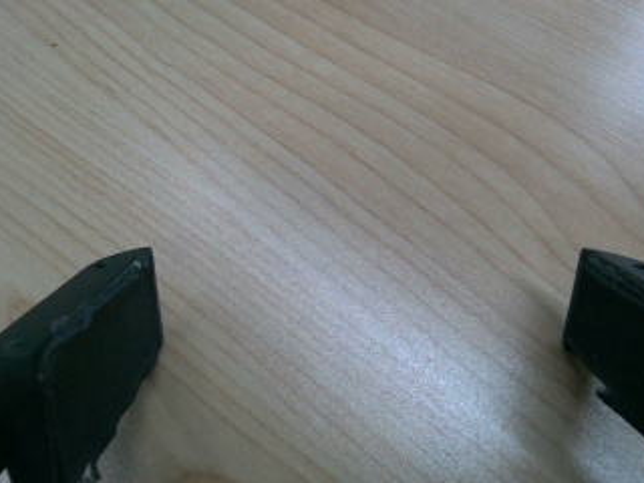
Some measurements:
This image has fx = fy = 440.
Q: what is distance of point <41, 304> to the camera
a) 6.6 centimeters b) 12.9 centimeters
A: a
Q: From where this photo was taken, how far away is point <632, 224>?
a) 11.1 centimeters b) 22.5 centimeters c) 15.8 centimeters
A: a
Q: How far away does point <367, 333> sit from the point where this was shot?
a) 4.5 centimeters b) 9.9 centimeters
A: b
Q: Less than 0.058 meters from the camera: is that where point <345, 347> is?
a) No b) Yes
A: a
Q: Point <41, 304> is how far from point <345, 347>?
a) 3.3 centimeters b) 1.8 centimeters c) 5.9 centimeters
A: c
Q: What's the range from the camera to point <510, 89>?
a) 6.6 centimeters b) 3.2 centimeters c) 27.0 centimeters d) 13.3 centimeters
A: d
